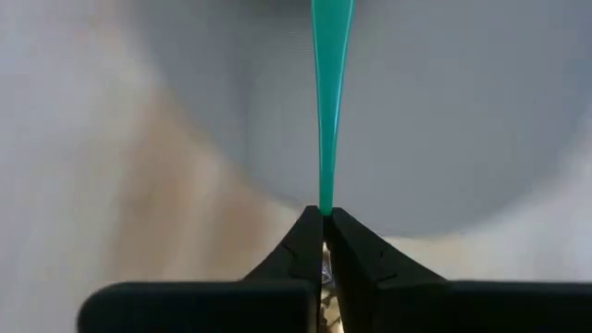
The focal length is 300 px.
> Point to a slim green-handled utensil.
330,102
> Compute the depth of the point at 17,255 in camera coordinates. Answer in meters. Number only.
0.150
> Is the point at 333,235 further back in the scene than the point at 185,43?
Nope
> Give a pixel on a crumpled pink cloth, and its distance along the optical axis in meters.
Can't see any crumpled pink cloth
